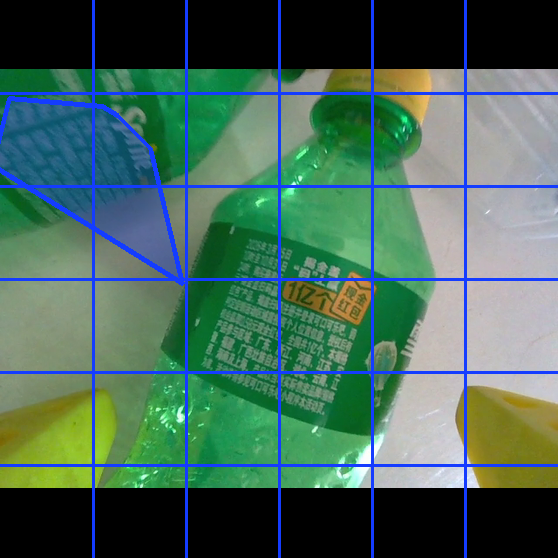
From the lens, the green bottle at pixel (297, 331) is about 66 millimeters away.
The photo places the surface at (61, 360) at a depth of 102 millimeters.
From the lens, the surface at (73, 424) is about 77 millimeters away.
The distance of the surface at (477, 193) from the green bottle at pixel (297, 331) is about 133 millimeters.
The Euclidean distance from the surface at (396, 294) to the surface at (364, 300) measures 9 millimeters.
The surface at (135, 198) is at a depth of 108 millimeters.
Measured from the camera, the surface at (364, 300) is 74 millimeters away.
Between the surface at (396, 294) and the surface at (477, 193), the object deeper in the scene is the surface at (477, 193).
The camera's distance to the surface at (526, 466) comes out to 69 millimeters.
